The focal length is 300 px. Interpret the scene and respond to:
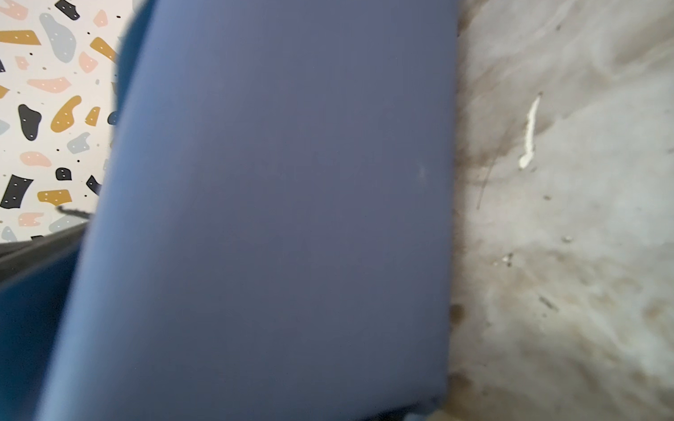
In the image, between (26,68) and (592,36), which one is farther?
(26,68)

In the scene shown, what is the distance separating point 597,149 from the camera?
0.064 metres

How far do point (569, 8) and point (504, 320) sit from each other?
0.260ft

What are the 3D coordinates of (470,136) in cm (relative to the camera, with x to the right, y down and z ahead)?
(4.2, -2.2, 9.0)

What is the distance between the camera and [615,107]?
0.207ft

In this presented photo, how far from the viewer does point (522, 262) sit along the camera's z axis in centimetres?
7.1

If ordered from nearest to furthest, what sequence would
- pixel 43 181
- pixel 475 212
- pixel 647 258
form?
pixel 647 258 < pixel 475 212 < pixel 43 181

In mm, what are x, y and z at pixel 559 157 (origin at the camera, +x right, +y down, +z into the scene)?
(55, -12, 70)

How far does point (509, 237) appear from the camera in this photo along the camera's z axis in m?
0.075

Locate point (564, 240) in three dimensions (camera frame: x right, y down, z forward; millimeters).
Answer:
(53, 6, 65)

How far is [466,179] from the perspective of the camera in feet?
0.289

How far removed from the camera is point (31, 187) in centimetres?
54.6

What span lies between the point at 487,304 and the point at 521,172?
0.112 feet

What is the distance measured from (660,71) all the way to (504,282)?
0.177ft

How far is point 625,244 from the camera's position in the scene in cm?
5.7

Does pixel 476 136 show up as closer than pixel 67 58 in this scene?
Yes

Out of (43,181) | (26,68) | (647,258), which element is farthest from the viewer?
(43,181)

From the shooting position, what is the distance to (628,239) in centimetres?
5.7

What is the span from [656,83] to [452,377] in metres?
0.080

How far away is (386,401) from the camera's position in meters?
0.069

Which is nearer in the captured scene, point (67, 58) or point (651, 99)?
point (651, 99)

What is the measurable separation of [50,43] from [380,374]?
715 millimetres

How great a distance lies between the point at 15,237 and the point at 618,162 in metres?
0.770
